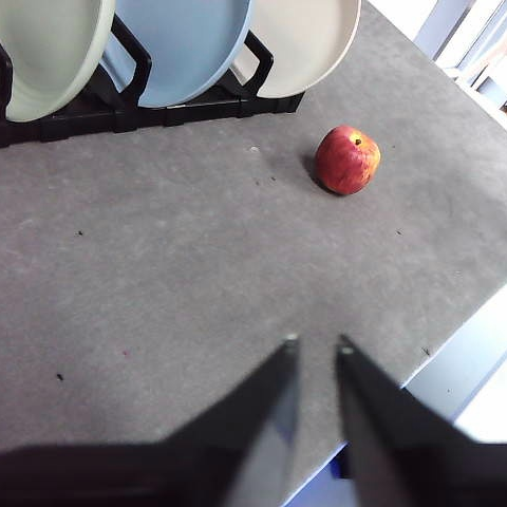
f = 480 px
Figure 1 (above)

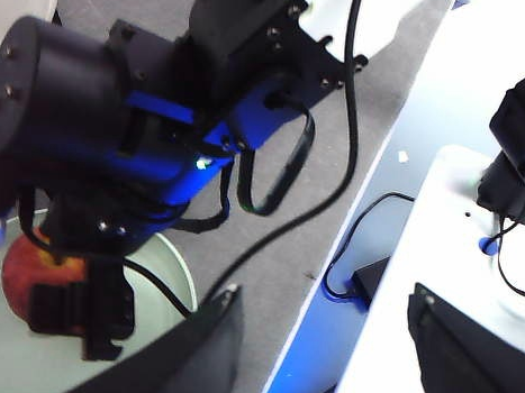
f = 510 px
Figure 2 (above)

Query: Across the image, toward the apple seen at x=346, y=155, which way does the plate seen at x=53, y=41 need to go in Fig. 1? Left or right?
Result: right
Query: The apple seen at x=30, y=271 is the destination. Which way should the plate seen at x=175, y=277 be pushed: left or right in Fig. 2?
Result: left
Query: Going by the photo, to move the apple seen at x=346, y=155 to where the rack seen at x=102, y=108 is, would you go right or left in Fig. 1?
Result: left
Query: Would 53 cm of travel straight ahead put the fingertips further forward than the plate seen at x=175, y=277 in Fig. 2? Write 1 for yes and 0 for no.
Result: 1
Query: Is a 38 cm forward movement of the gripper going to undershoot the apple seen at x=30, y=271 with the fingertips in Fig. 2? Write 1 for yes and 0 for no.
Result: 0
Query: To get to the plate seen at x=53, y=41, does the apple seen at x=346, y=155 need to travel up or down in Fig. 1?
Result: up
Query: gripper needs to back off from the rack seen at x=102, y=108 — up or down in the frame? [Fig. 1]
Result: down
